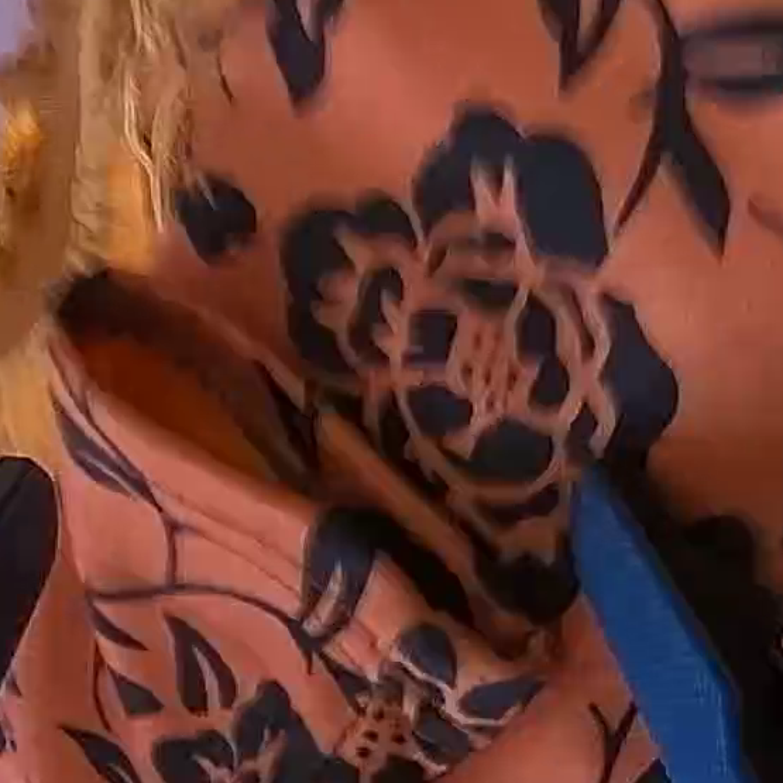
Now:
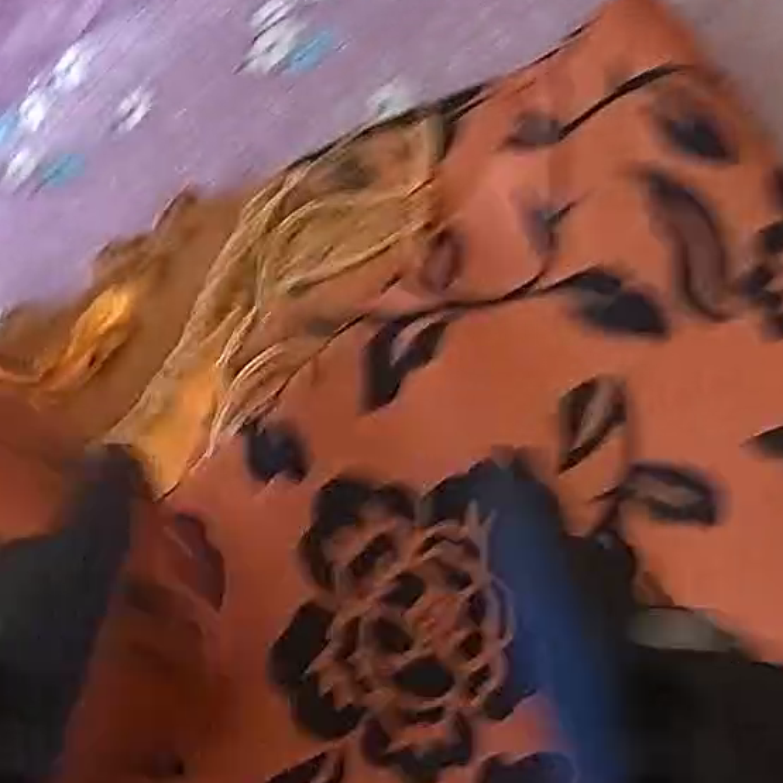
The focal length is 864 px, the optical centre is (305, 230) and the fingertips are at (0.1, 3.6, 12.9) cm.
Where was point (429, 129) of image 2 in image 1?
out of view
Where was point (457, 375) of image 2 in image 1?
[387, 10]
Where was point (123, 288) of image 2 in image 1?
[17, 101]
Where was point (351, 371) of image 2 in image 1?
[265, 68]
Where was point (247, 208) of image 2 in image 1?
out of view
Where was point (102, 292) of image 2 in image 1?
[2, 118]
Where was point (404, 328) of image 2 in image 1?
out of view
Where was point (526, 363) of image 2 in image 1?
out of view
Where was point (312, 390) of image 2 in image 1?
[229, 114]
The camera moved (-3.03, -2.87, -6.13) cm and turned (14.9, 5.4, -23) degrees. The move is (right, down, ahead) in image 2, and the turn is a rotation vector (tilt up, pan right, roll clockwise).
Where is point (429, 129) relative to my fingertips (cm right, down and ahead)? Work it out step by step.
Match in image 1: out of view, so can't triangulate
Estimated depth ≈ 25.4 cm
Right of the camera = (x - centre x) · depth / focal length = (429 - 305) · 25.4 / 864 = 3.6 cm
Down from the camera = (y - centre y) · depth / focal length = (129 - 230) · 25.4 / 864 = -3.0 cm
Offset = (right, down, depth) - fingertips = (3.6, -3.0, 25.4) - (0.1, 3.6, 12.9) = (3.5, -6.6, 12.5) cm
Between the fingers? no
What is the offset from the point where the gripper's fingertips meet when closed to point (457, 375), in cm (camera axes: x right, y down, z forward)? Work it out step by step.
Match in image 1: (387, 10)
Lens distortion: small
With the camera's turn undone = (387, 10) rotated by (-14.9, -5.4, 23) degrees = (339, 266)
Disparity in x = 339 - 457 = -118 px
Pixels from centre = 339 - 305 = 34 px
Depth = (focal length · move right - pixels from centre · move ahead) / disparity = (864 · (-3.03) - 34 · (-6.13)) / (-118) = (-2617.92 - (-208.42)) / (-118) = -2409.5 / (-118) = 20.4 cm
Right of the camera = (x - centre x) · depth / focal length = (457 - 305) · 20.4 / 864 = 3.6 cm
Down from the camera = (y - centre y) · depth / focal length = (375 - 230) · 20.4 / 864 = 3.4 cm
Offset = (right, down, depth) - fingertips = (3.6, 3.4, 20.4) - (0.1, 3.6, 12.9) = (3.5, -0.2, 7.5) cm
Between the fingers? no
